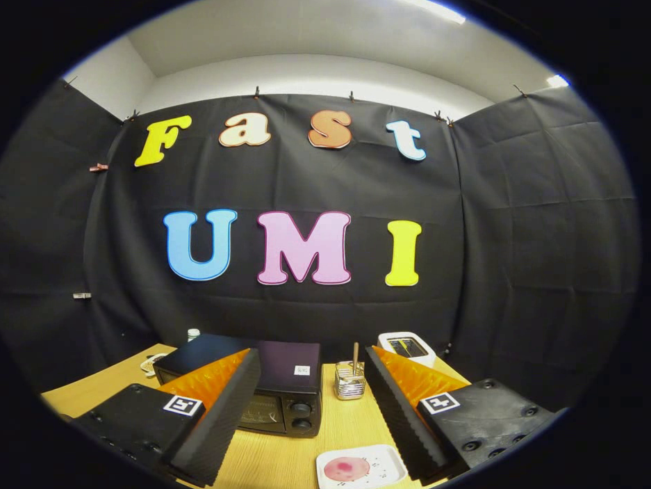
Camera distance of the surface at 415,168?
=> roughly 38.5 inches
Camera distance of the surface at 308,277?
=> roughly 33.5 inches
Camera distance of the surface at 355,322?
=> roughly 33.6 inches
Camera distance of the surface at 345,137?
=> roughly 36.9 inches
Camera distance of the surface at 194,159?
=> roughly 32.5 inches
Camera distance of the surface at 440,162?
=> roughly 39.6 inches
